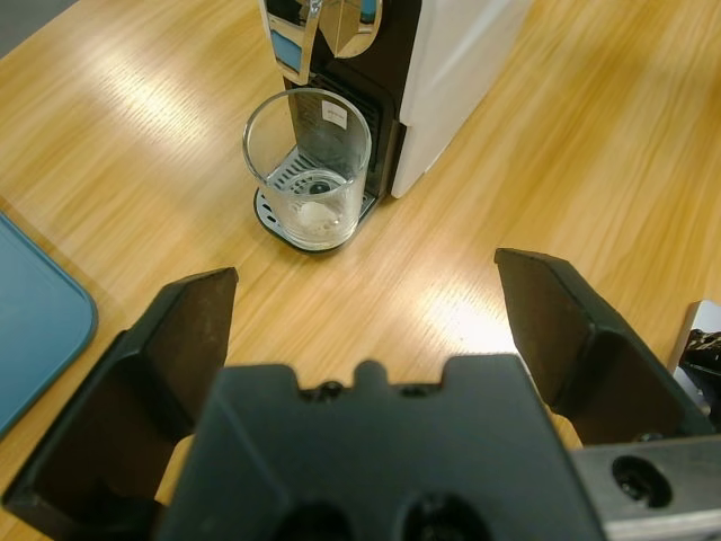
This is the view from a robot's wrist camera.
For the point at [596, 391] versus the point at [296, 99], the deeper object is the point at [296, 99].
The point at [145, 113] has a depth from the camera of thirty-one centimetres.
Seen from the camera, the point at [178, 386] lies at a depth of eight centimetres.
